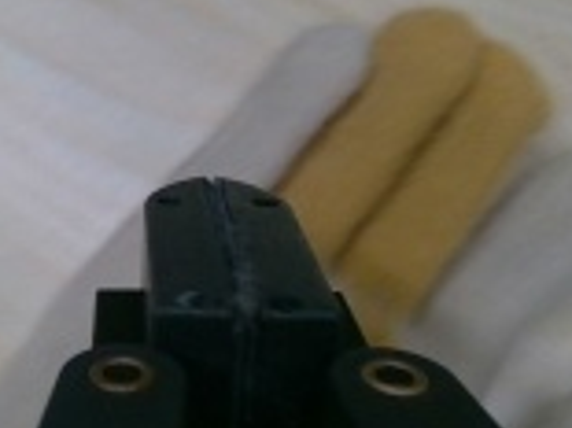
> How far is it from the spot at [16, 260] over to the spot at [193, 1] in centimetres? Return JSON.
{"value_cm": 7.4}
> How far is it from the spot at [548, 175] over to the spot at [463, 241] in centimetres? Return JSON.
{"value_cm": 2.6}
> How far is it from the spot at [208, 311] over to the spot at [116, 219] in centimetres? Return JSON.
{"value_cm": 9.3}
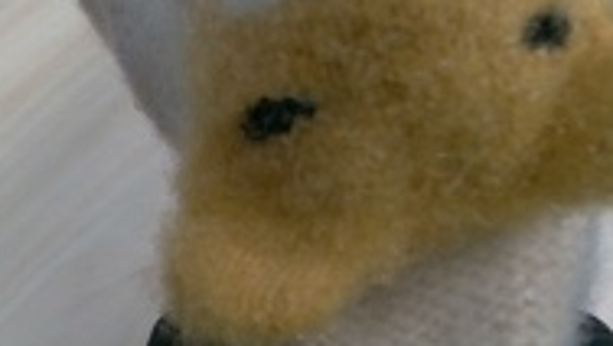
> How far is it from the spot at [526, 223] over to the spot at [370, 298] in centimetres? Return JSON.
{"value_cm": 1.7}
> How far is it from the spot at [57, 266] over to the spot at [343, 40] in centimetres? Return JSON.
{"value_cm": 19.3}
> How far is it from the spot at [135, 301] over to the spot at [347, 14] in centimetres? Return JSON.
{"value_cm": 18.6}
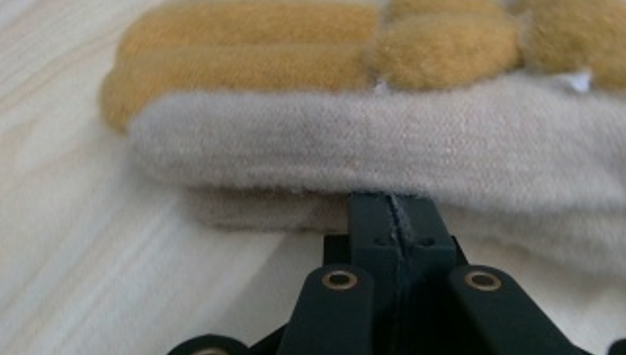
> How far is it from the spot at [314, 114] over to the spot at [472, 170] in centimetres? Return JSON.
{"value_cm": 3.4}
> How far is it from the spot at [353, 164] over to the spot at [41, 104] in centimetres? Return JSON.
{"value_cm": 9.7}
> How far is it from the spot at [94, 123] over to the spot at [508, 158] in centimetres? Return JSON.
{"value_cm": 11.2}
